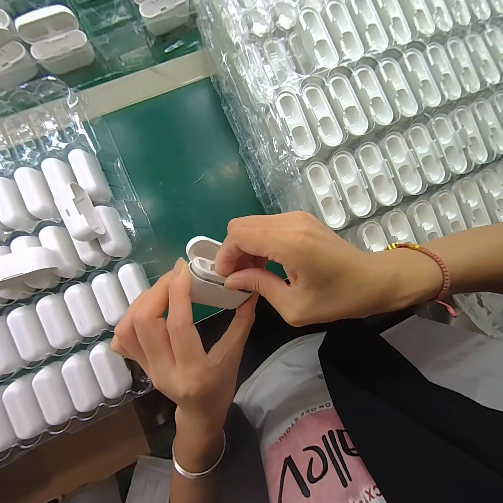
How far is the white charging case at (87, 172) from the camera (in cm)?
27.0
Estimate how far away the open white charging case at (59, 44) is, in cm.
27.4
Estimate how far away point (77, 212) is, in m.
0.24
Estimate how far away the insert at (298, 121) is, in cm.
21.9
